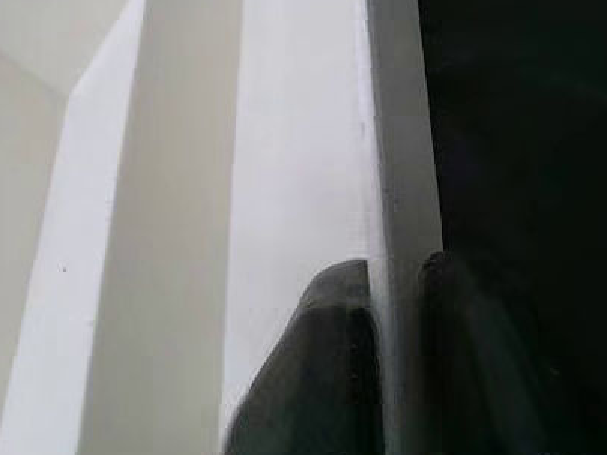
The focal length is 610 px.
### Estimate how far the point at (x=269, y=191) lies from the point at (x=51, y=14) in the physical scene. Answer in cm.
about 12.0 cm

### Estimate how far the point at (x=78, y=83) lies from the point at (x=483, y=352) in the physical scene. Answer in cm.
about 19.2 cm

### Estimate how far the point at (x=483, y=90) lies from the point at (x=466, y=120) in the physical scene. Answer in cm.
about 0.8 cm

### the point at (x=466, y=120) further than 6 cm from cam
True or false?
true

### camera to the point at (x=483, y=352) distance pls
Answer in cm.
about 6.7 cm

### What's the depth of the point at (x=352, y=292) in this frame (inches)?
about 3.2 in

